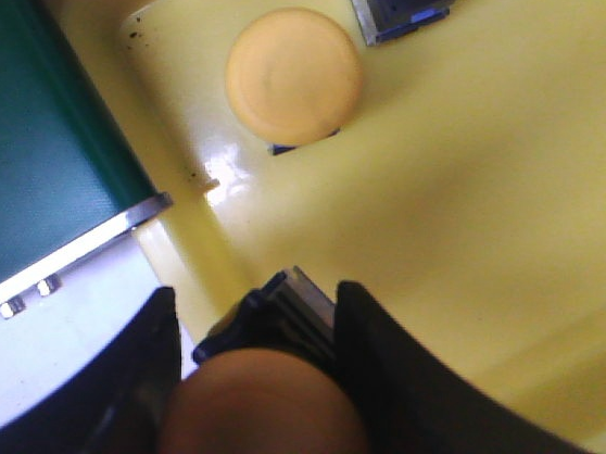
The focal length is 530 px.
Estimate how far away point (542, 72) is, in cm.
21.9
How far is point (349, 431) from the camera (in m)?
0.087
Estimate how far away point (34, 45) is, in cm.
16.0
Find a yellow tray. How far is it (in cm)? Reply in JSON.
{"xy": [457, 198], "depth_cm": 22.1}
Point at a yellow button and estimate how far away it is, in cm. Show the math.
Location: (293, 76)
Endpoints: (226, 77), (362, 77)
Apparent span = 362 - 226 = 136 px
Real span ≈ 3.8 cm
Distance = focal length × real span / apparent span = 530 × 3.8 / 136 = 14.8 cm
